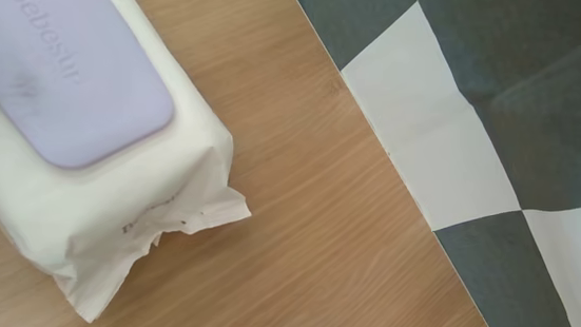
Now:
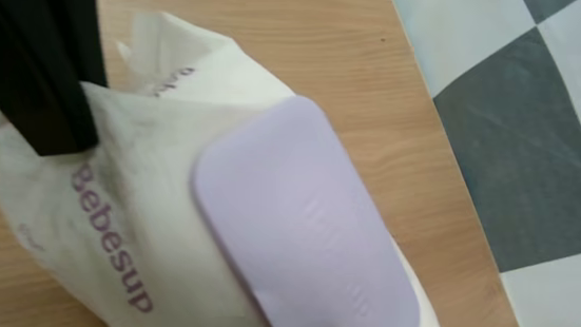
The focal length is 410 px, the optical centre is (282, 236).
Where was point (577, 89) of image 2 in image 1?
out of view
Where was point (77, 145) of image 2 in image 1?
out of view
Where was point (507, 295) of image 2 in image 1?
[349, 89]
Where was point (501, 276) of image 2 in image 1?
[341, 73]
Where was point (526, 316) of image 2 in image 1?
[367, 104]
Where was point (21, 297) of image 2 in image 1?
out of view
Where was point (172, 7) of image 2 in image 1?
out of view
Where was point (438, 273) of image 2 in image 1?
[270, 83]
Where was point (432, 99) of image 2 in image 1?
out of view
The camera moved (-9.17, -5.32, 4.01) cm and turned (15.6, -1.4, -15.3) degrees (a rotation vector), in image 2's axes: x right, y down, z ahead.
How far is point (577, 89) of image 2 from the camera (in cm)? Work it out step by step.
In image 1: out of view, so can't triangulate
Estimated depth ≈ 25.7 cm
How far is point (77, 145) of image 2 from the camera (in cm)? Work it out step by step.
In image 1: out of view, so can't triangulate
Estimated depth ≈ 11.8 cm
